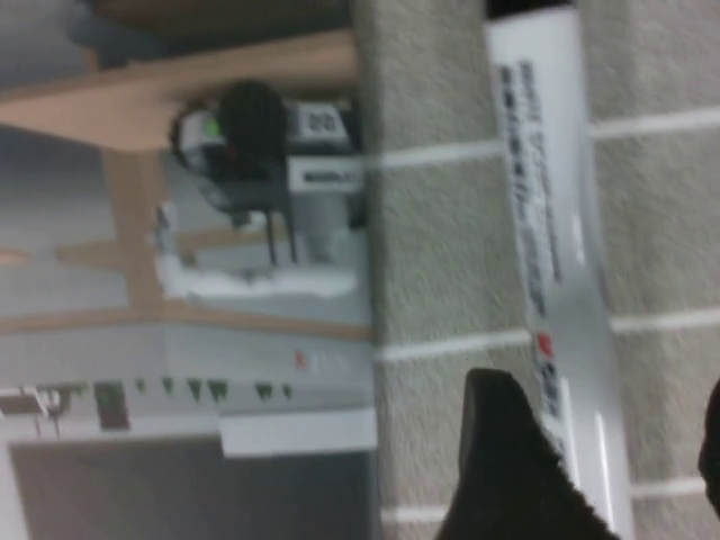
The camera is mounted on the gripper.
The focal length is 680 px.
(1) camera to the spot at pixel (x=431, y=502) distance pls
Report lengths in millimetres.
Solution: It's about 148 mm away.
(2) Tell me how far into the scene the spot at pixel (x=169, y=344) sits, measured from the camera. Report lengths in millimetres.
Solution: It's roughly 137 mm from the lens.
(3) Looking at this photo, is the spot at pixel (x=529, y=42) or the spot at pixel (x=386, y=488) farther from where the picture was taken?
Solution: I think the spot at pixel (x=386, y=488).
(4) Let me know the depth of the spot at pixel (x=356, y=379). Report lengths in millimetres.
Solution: Maybe 138 mm.
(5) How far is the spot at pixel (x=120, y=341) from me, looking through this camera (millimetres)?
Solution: Somewhere near 137 mm.
